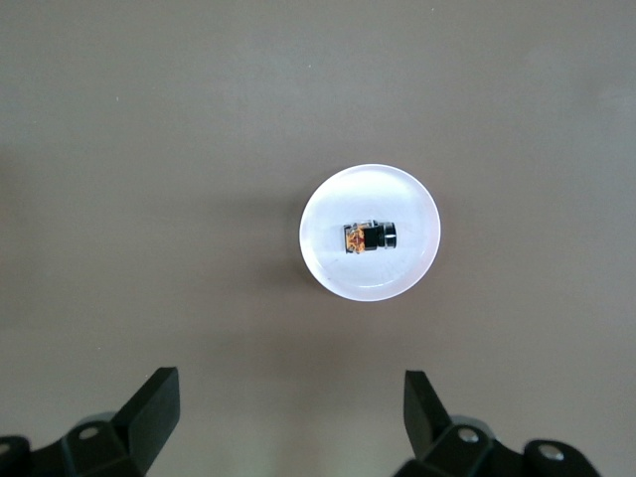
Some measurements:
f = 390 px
please estimate depth for the point at (x=527, y=254)
[meters]
Answer: 0.535 m
What is the distance between the camera and the point at (x=245, y=181) (meters)?
Answer: 0.503 m
I'd like to know which is nearer the camera: the point at (x=296, y=363) or the point at (x=124, y=26).
Answer: the point at (x=124, y=26)
